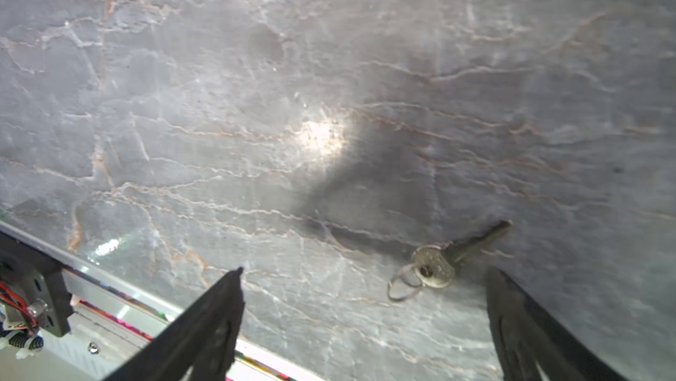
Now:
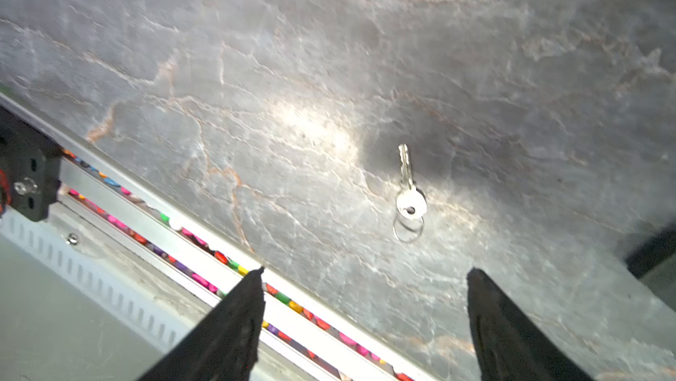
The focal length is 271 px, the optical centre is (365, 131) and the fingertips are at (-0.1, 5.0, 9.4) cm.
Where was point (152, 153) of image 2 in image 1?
[120, 250]
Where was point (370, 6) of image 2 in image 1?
[254, 5]
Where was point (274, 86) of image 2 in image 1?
[194, 146]
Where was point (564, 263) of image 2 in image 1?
[666, 297]
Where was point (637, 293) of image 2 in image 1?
out of view
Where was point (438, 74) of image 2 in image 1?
[371, 64]
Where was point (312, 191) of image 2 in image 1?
[278, 259]
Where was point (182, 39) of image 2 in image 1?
[97, 123]
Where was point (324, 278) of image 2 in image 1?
[329, 360]
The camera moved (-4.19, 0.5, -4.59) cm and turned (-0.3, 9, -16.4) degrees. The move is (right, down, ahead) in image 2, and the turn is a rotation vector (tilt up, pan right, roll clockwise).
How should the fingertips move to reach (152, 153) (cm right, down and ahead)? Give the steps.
In image 1: (120, 250)
Lens distortion: small
Corrected for the turn = (120, 250) rotated by (0.3, -9, 16.4) degrees = (-1, 176)
Shift in x = -1 - 152 = -153 px
Pixels from centre = -1 - 365 = -366 px
Depth = (focal length * move right - pixels from centre * move ahead) / shift = (271 * (-4.19) - (-366) * (-4.59)) / (-153) = (-1135.49 - 1679.94) / (-153) = -2815.43 / (-153) = 18.4 cm
Right of the camera = (x - centre x) * depth / focal length = (152 - 365) * 18.4 / 271 = -14.5 cm
Down from the camera = (y - centre y) * depth / focal length = (153 - 131) * 18.4 / 271 = 1.5 cm
From the fingertips = (right, down, depth) - fingertips = (-14.5, 1.5, 18.4) - (-0.1, 5.0, 9.4) = (-14.4, -3.5, 9.0) cm
Would closing now pinch that exact spot? no
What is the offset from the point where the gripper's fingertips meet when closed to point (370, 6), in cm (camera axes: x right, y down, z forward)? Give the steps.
In image 1: (254, 5)
Lens distortion: small
Corrected for the turn = (254, 5) rotated by (0.3, -9, 16.4) degrees = (246, -40)
Shift in x = 246 - 370 = -124 px
Pixels from centre = 246 - 365 = -119 px
Depth = (focal length * move right - pixels from centre * move ahead) / shift = (271 * (-4.19) - (-119) * (-4.59)) / (-124) = (-1135.49 - 546.21) / (-124) = -1681.7 / (-124) = 13.6 cm
Right of the camera: about 0.2 cm
Down from the camera: about -5.8 cm
From the fingertips = (right, down, depth) - fingertips = (0.2, -5.8, 13.6) - (-0.1, 5.0, 9.4) = (0.3, -10.8, 4.2) cm
Would closing now pinch that exact spot? no
